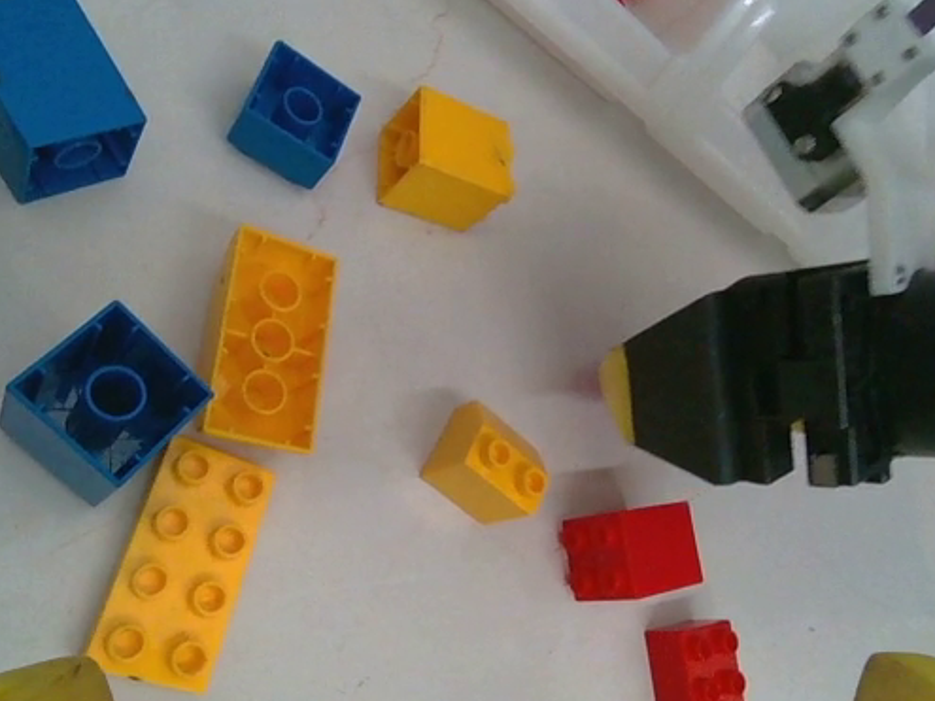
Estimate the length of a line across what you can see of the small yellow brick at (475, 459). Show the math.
True size: about 4.1 cm
Edges: (442, 434), (537, 505)
Size in pixels = sqrt((537 - 442)^2 + (505 - 434)^2) = 119 px
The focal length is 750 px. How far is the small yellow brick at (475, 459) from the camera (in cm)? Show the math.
Distance from the camera = focal length * true size / size in pixels = 750 * 4.1 / 119 = 25.8 cm
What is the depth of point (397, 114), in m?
0.270
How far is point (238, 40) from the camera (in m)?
0.255
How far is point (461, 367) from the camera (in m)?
0.278
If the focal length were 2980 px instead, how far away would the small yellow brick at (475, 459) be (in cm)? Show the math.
Distance from the camera = focal length * true size / size in pixels = 2980 * 4.1 / 119 = 102.7 cm
